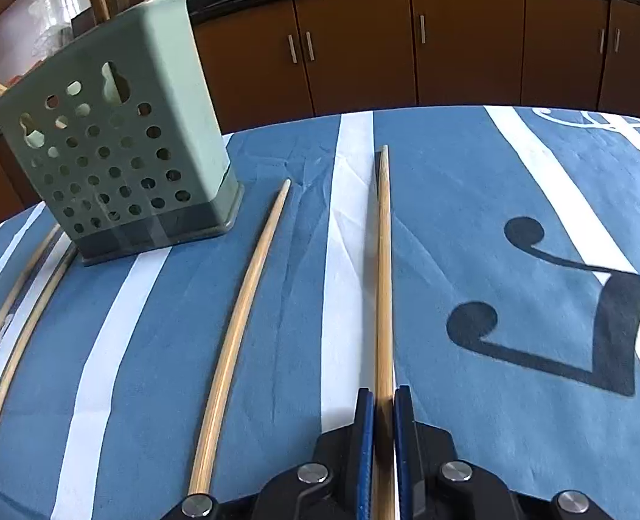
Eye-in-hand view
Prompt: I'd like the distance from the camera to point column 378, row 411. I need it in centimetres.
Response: 12.0 centimetres or so.

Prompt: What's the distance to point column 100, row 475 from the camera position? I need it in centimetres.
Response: Its depth is about 12.5 centimetres.

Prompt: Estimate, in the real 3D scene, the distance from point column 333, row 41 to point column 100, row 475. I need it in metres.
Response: Somewhere around 1.321 metres.

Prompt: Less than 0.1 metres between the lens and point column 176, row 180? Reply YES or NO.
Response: NO

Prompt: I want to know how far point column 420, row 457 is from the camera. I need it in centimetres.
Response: Looks like 7.8 centimetres.

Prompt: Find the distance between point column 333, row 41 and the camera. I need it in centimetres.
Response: Depth: 113.8 centimetres.

